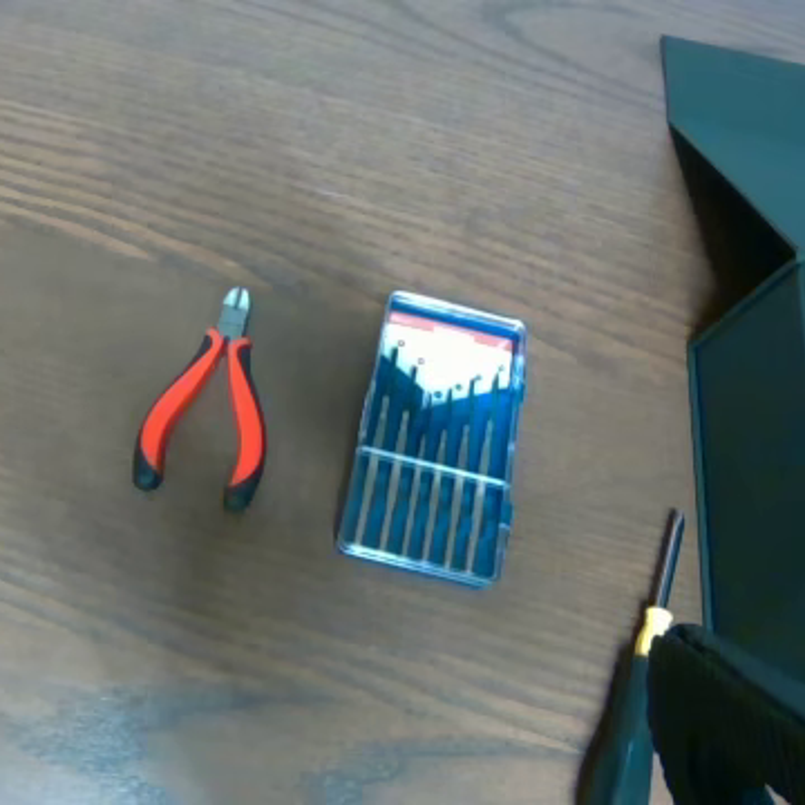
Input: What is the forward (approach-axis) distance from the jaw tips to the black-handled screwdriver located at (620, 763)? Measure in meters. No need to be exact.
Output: 0.12 meters
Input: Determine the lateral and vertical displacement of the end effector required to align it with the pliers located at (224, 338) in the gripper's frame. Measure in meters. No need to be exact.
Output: left by 0.03 meters, down by 0.05 meters
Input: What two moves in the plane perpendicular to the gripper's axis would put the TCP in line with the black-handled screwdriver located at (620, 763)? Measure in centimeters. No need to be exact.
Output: right by 13 centimeters, down by 18 centimeters
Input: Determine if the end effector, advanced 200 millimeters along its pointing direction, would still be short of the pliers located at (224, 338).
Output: yes
